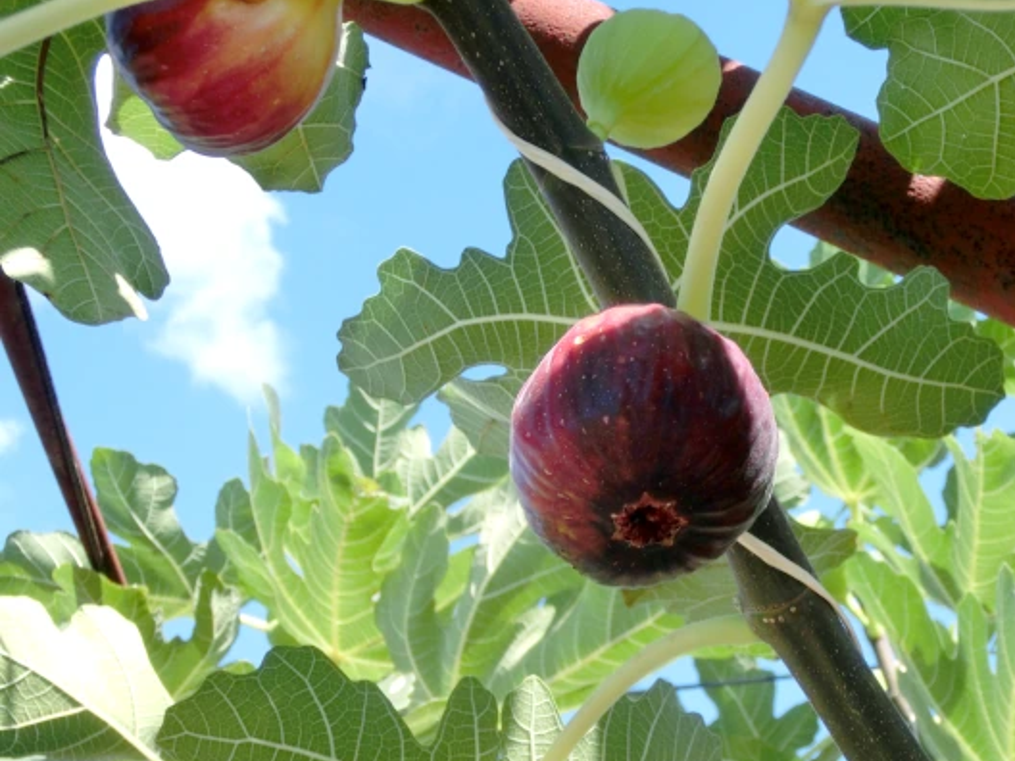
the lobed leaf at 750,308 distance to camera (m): 0.517
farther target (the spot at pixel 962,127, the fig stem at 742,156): spot at pixel 962,127
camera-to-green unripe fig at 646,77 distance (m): 0.427
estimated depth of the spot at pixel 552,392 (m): 0.393
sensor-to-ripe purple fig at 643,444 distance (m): 0.384
